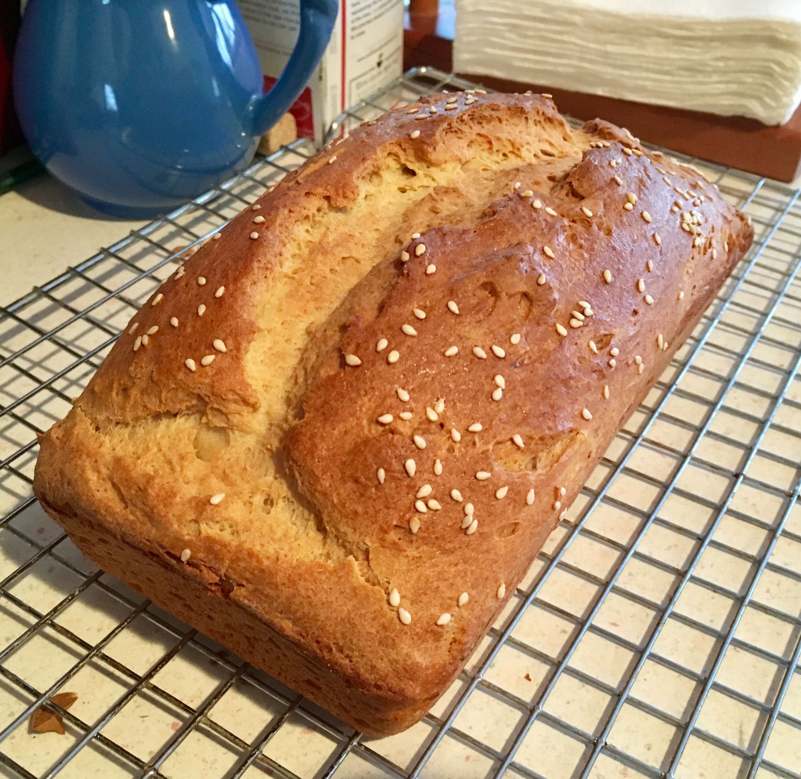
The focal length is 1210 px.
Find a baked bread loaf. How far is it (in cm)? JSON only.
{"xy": [389, 388], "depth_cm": 33.0}
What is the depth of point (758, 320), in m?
0.455
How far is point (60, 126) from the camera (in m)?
0.439
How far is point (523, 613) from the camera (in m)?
0.365
